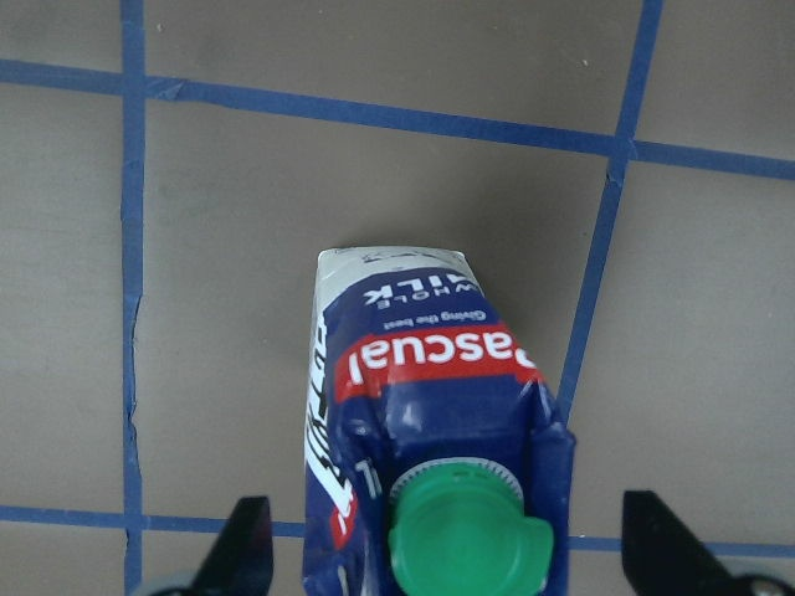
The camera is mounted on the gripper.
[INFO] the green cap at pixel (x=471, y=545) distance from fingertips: 39 mm
